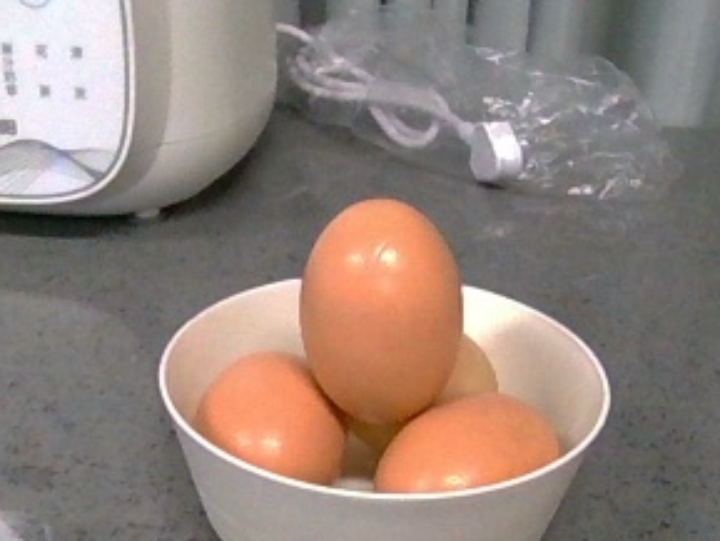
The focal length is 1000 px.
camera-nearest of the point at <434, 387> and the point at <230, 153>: the point at <434, 387>
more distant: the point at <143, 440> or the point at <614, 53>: the point at <614, 53>
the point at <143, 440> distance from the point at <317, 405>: 7.7 centimetres
